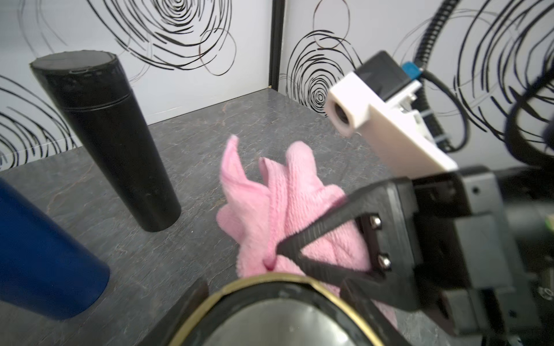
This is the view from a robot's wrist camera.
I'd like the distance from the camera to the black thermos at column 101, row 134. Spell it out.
One hundred ninety-two millimetres
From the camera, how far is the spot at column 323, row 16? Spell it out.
Five hundred forty-three millimetres
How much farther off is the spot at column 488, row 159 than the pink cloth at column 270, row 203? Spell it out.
Two hundred eighty-five millimetres
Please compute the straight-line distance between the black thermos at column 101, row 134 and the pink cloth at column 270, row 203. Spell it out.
One hundred eighty-nine millimetres
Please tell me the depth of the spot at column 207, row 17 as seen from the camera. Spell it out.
Five hundred seventeen millimetres
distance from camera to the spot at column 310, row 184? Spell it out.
One hundred thirty-five millimetres
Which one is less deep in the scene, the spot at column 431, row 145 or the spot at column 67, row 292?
The spot at column 431, row 145
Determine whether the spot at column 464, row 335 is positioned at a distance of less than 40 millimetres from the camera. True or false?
False
